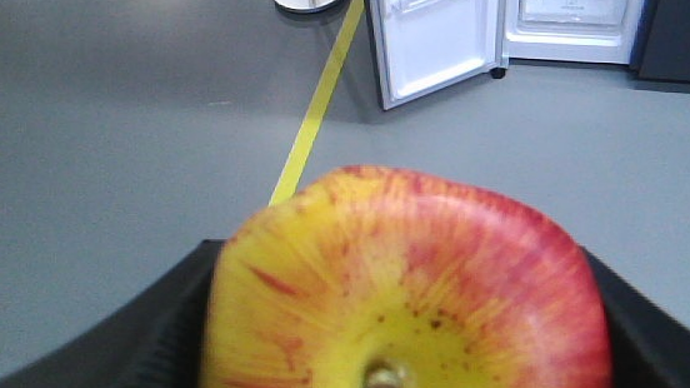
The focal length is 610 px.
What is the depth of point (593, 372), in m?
0.088
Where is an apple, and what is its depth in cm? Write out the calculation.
Position in the image: (399, 309)
Edges: (209, 309), (603, 309)
Apparent span = 603 - 209 = 394 px
Actual span: about 5.8 cm
Distance = focal length * actual span / apparent span = 610 * 5.8 / 394 = 9.0 cm
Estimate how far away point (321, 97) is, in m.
1.834
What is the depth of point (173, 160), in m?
1.717
